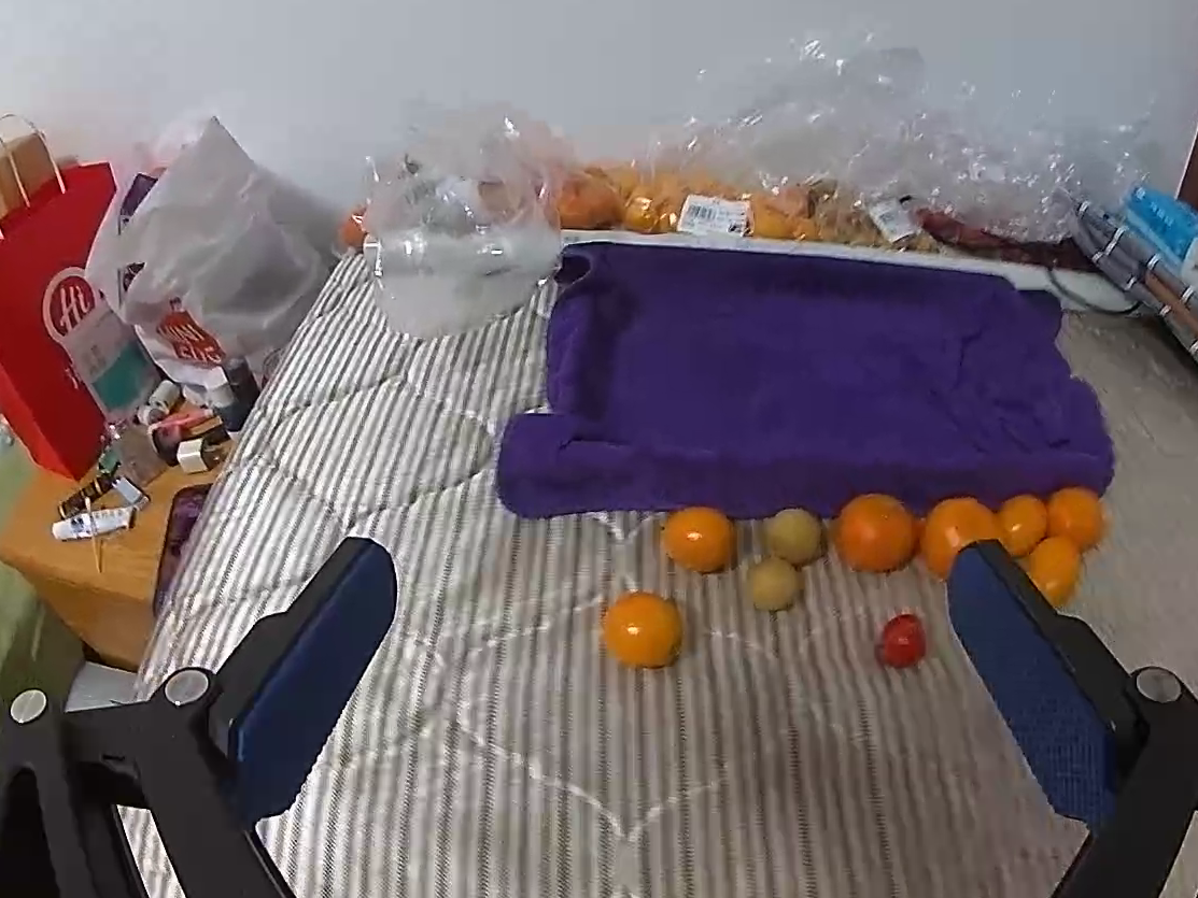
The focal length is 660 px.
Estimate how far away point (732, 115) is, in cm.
58.6
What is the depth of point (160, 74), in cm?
50.7
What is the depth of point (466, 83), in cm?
56.5
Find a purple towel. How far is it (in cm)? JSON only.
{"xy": [705, 378], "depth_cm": 42.1}
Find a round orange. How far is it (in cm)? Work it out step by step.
Pixel: (699, 538)
Edges: (662, 539), (735, 539)
Size in pixels = 735 - 662 = 73 px
True size ≈ 3.5 cm
Distance from the camera = focal length × true size / size in pixels = 660 × 3.5 / 73 = 31.6 cm
